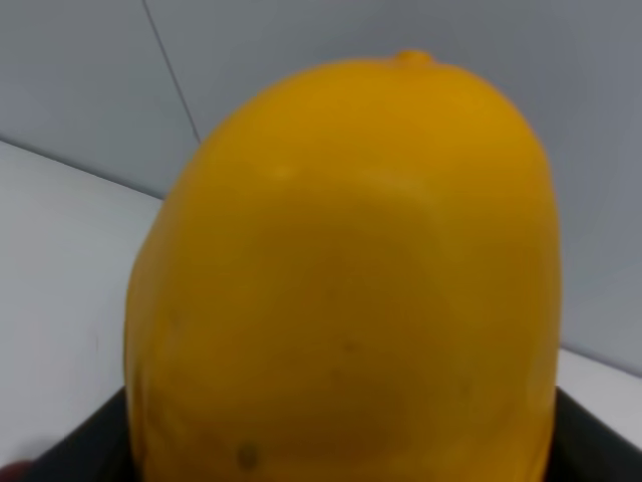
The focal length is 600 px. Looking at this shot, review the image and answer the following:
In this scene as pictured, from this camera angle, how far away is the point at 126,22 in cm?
40.8

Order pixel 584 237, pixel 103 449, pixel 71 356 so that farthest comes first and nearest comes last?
pixel 71 356, pixel 584 237, pixel 103 449

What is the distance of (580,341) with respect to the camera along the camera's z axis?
0.46 meters

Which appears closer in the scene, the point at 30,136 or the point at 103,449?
the point at 103,449

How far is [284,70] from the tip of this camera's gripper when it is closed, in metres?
0.29

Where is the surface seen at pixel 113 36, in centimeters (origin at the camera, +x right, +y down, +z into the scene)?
(-14.3, -14.6, 42.7)

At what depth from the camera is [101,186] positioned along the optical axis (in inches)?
24.81

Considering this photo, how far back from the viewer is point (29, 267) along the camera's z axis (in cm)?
57.9

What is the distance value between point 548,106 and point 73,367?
1.344 feet

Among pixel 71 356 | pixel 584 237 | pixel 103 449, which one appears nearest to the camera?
pixel 103 449

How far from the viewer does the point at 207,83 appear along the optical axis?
420 mm

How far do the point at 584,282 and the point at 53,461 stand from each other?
378mm

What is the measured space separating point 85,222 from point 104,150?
0.08 meters

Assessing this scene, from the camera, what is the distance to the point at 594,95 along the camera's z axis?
0.955 feet

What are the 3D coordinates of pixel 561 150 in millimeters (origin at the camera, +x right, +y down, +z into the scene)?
(130, -51, 326)

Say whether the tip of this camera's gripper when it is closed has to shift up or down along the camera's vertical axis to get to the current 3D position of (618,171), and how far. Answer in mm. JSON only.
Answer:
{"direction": "up", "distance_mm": 70}

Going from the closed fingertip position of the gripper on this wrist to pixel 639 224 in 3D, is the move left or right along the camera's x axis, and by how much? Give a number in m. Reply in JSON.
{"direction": "right", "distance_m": 0.177}

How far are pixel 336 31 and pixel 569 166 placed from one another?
148 mm

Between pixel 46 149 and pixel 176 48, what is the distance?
314 millimetres

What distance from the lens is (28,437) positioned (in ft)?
0.28

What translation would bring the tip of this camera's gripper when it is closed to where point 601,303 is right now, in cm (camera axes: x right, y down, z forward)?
(18.9, 1.0, 29.8)

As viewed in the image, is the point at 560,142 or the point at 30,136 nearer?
the point at 560,142

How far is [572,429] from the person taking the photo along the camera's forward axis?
0.11 meters

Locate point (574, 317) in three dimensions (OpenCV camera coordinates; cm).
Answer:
(18.6, 5.3, 44.4)

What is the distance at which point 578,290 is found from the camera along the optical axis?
0.41 metres

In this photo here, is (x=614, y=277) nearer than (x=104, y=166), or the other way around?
(x=614, y=277)
